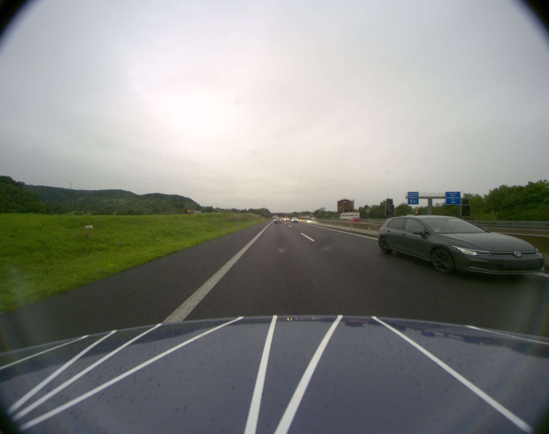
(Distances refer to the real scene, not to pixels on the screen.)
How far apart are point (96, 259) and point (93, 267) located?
2.04 meters

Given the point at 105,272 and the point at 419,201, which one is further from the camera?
the point at 419,201

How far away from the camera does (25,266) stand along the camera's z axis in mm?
6579

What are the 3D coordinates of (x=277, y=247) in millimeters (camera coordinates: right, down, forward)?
(95, 1548, 10587)

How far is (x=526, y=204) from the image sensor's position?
48007 millimetres

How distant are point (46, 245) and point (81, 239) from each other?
1424mm

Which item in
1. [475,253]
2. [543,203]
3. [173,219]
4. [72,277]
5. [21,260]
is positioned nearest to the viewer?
[475,253]

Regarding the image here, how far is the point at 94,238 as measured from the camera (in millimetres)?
10743

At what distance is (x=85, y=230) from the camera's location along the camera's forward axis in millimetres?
12331

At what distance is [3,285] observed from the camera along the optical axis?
5511 mm

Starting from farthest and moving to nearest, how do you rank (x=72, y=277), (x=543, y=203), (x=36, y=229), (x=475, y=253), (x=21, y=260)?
(x=543, y=203) > (x=36, y=229) > (x=21, y=260) > (x=72, y=277) > (x=475, y=253)

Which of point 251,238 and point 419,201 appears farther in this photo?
point 419,201

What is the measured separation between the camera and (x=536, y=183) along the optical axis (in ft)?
160

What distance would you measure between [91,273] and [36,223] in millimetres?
9790

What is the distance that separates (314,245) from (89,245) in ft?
37.6

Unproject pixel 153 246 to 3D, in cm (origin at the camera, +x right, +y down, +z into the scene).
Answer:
(-781, 177, 1232)

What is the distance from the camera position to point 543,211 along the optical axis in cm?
4333

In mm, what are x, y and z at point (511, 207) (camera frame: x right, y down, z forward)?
(65290, -3323, 53430)

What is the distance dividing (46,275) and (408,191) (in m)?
63.7

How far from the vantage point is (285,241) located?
1333 centimetres

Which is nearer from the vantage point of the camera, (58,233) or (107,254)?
(107,254)

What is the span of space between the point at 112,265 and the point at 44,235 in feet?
19.9

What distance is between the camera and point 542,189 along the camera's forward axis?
4646 cm
